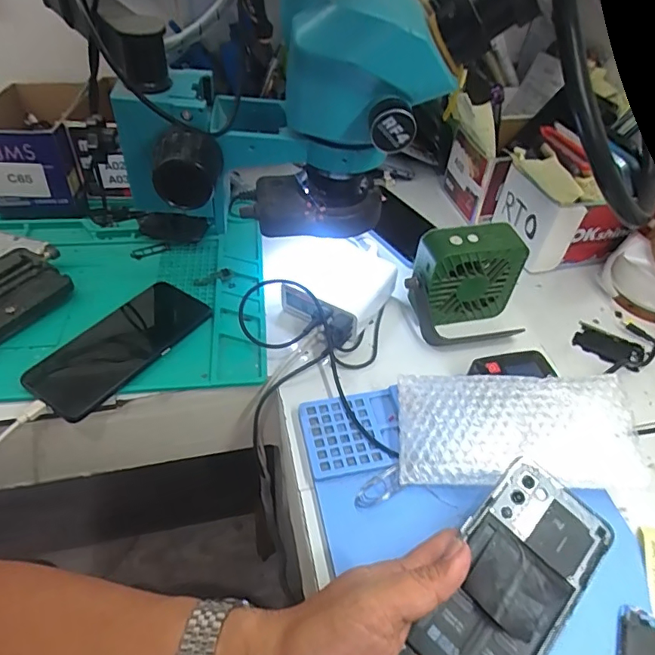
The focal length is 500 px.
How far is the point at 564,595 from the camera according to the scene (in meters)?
0.290

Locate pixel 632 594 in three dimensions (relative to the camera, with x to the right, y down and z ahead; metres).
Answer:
(0.206, 0.180, 0.336)

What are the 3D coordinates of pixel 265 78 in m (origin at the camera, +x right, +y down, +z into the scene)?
(-0.082, -0.330, 0.660)

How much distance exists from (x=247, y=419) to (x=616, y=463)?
0.318 meters

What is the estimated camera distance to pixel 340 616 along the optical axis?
253mm

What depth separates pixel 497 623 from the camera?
0.274m

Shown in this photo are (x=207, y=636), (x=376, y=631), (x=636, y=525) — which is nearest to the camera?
(x=376, y=631)

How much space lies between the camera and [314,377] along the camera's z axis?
458 millimetres

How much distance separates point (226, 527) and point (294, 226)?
86.8 centimetres

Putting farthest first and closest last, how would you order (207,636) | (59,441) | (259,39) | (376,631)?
(259,39) → (59,441) → (207,636) → (376,631)

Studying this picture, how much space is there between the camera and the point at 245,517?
3.654 feet

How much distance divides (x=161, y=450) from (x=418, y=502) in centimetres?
26.7

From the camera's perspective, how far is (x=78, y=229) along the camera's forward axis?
0.586 meters

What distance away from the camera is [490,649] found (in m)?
0.274

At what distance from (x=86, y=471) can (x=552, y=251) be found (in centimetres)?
54.9

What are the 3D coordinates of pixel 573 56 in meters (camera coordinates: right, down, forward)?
(0.184, -0.203, 0.373)

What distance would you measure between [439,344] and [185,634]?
322mm

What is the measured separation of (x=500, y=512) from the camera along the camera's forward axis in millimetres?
307

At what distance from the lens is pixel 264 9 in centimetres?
56.1

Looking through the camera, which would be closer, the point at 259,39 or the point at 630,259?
the point at 630,259

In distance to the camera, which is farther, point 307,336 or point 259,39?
point 259,39

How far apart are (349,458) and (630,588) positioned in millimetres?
210
